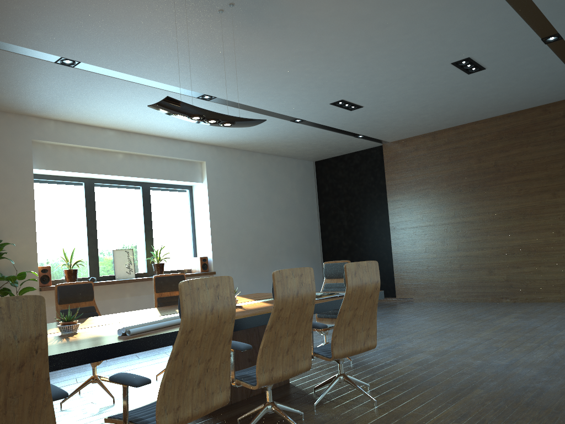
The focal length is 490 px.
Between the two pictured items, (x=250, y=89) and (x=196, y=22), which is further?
(x=250, y=89)

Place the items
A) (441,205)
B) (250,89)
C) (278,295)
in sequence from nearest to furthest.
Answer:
(278,295) < (250,89) < (441,205)

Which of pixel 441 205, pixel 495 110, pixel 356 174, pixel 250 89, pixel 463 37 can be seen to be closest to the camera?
pixel 463 37

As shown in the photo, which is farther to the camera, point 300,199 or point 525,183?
point 300,199

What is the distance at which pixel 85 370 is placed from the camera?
20.0ft

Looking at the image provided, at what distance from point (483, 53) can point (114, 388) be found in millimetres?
6132

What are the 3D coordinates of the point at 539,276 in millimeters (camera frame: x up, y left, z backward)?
(-793, -4888, -9303)

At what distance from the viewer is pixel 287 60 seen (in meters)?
6.24

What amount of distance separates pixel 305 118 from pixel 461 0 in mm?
4136

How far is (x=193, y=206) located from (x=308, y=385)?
6582mm

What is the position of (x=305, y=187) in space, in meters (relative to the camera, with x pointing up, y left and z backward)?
(1.20, -0.59, -12.59)

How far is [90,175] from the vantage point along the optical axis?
857 centimetres

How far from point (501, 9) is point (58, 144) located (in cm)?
668

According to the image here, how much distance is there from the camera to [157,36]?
5334 mm

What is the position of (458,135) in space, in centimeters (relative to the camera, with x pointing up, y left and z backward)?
(209, -370, -1030)

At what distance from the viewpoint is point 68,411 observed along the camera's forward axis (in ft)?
14.1

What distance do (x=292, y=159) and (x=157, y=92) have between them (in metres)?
5.69

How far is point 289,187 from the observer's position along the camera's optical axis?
12123mm

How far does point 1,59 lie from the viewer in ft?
18.3

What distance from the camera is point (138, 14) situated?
484cm

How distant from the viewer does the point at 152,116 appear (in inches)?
318

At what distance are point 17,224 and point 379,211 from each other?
25.1 feet

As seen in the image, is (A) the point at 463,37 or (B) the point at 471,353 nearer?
(B) the point at 471,353
